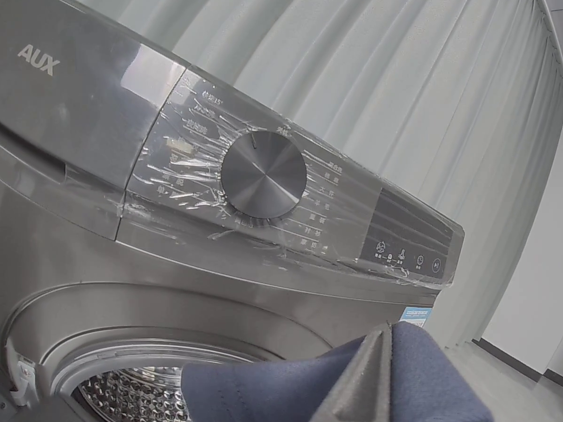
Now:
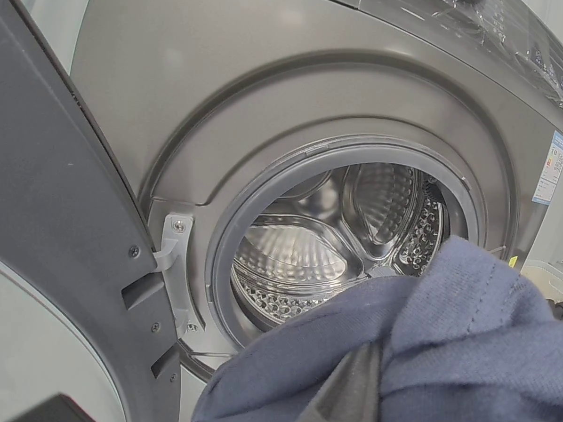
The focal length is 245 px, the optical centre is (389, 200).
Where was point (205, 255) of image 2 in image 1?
moved
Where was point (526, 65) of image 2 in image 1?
[355, 267]
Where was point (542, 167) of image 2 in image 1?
hidden
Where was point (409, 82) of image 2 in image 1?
[189, 301]
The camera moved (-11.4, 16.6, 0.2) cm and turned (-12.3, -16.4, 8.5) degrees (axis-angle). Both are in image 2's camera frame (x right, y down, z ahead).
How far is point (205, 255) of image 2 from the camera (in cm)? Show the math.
Same point in image 1: it moved, so can't triangulate
Depth by eye ≈ 17.5 cm
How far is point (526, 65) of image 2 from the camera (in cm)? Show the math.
Same point in image 1: (355, 267)
Lens distortion: too large to triangulate
Depth by eye ≈ 23.5 cm
